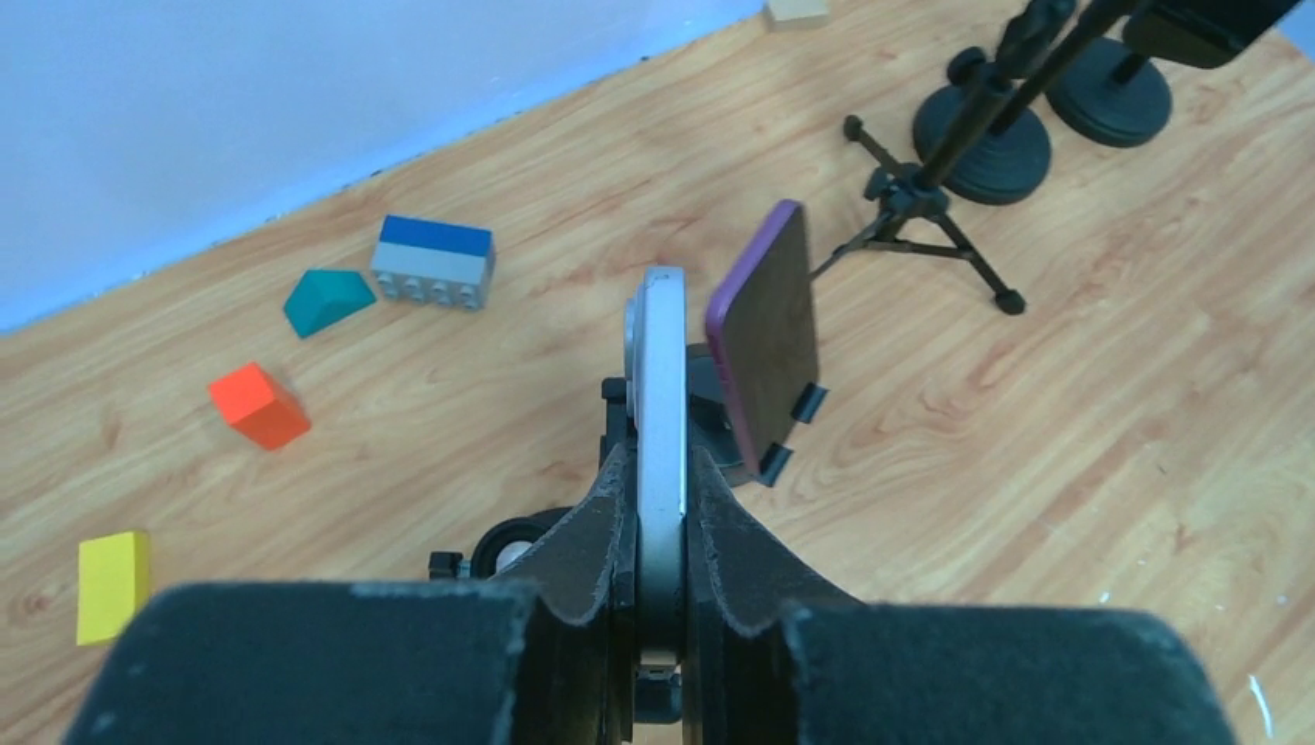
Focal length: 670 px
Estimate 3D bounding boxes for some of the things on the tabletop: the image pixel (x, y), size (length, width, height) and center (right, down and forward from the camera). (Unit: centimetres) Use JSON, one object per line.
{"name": "orange block", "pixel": [248, 399], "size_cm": [2.8, 2.8, 5.1], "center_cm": [-20.9, 2.1, 36.0]}
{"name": "green block", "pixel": [321, 298], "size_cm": [4.9, 2.8, 2.1], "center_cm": [-19.9, -4.4, 40.4]}
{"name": "blue and gray block", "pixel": [419, 261], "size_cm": [6.9, 4.4, 3.2], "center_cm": [-13.3, -6.2, 41.4]}
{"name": "black stand", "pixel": [898, 193], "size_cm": [16.2, 6.3, 7.2], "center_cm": [16.0, -8.1, 44.0]}

